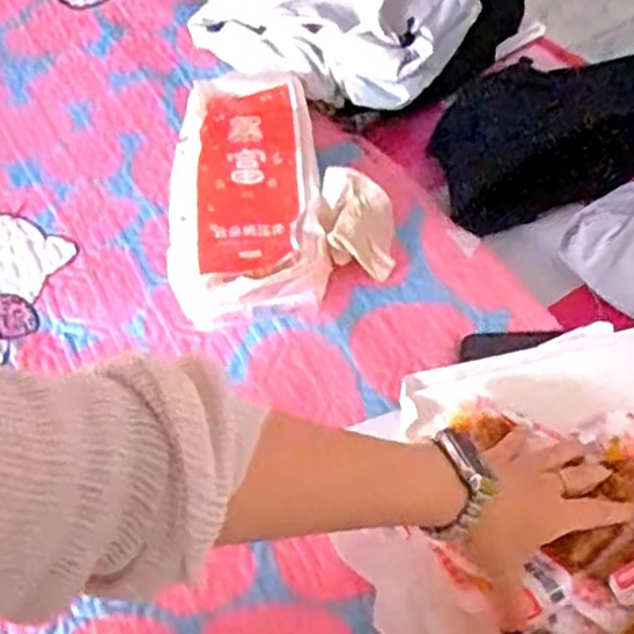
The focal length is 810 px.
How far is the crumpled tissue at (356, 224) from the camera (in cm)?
76.8
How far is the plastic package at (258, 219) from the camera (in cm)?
79.9
